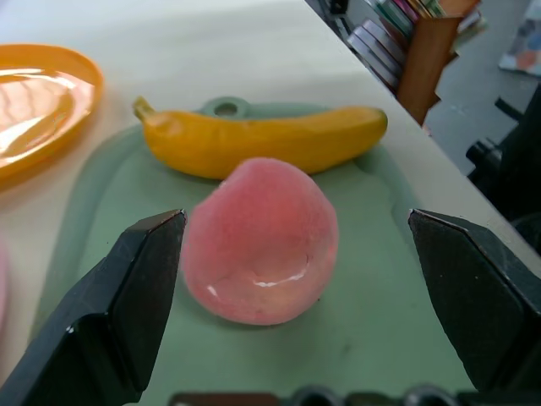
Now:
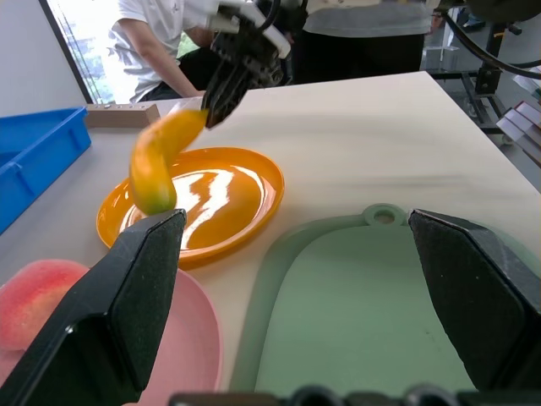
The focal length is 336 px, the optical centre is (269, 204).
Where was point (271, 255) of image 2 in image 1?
[92, 168]
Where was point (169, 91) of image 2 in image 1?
out of view
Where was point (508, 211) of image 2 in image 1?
[352, 97]
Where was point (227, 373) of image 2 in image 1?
[28, 319]
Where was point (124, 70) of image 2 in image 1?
out of view
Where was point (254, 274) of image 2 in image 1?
[69, 194]
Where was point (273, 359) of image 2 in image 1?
hidden
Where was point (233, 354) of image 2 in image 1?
[37, 294]
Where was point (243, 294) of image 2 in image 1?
[53, 220]
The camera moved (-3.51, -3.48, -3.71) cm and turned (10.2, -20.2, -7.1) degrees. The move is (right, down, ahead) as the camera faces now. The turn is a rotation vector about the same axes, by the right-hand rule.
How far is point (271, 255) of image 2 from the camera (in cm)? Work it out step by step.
In image 1: (92, 168)
Lens distortion: small
Corrected for the turn = (92, 168) rotated by (-10.2, 20.2, 7.1) degrees = (226, 217)
Shift in x = 226 - 271 = -45 px
Pixels from centre = 226 - 269 = -43 px
Depth = (focal length * move right - pixels from centre * move ahead) / shift = (336 * (-3.51) - (-43) * (-3.71)) / (-45) = (-1179.36 - 159.53) / (-45) = -1338.89 / (-45) = 29.8 cm
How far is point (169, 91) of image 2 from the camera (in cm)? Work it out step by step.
In image 1: out of view, so can't triangulate
Estimated depth ≈ 119.8 cm
